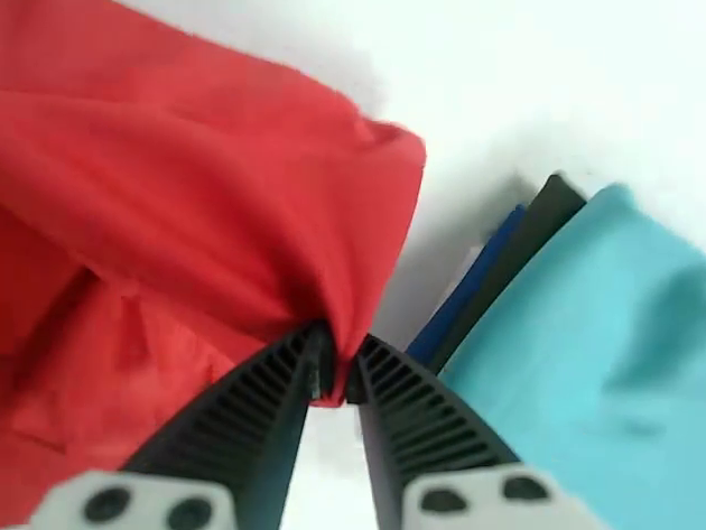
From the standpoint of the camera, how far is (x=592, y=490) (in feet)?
0.624

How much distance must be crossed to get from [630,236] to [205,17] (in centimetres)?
18.3

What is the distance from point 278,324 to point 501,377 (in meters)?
0.078

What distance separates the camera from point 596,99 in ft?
0.741

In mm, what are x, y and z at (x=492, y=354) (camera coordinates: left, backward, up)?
(-48, -172, -31)

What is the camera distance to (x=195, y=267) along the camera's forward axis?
150mm

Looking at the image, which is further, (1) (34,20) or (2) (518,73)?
(2) (518,73)

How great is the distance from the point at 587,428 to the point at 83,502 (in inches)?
6.65

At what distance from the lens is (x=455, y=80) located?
0.218 metres

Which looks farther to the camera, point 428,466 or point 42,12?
point 42,12

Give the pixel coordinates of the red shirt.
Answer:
(187,210)

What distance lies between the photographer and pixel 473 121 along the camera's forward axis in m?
0.222

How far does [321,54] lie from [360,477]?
19.9 cm

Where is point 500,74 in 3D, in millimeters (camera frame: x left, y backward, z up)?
(-64, -219, 83)

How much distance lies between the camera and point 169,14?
20.1 centimetres

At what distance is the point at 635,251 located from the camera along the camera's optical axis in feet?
0.595

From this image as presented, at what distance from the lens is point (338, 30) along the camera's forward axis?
209mm

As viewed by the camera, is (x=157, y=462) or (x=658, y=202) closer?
(x=157, y=462)
